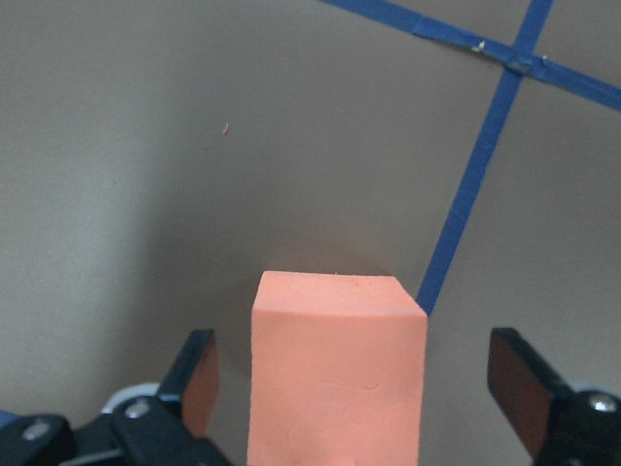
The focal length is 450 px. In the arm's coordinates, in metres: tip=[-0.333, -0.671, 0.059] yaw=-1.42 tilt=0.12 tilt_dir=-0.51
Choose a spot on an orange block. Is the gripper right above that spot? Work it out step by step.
Orange block: pixel (340, 339)
Going straight down, the gripper lands at: (350, 340)
Offset right in the image ≈ -0.003 m
Offset up in the image ≈ 0.000 m
Image right, in the arm's axes = (cos(yaw), sin(yaw)) = (cos(-1.42), sin(-1.42)) = (0.150, -0.989)
Image up, in the arm's axes = (-sin(yaw), cos(yaw)) = (0.989, 0.150)
Move = offset right × image right + offset up × image up = -0.003 × (0.150, -0.989) + 0.000 × (0.989, 0.150) = (0.000, 0.003) m
Target = tip + move = (-0.333, -0.671) + (0.000, 0.003) = (-0.333, -0.668) m
Distance to move = √(0.000² + 0.003²) = 0.003 m
Lined up (within 0.02 m)? 0.003 < 0.02, so yes
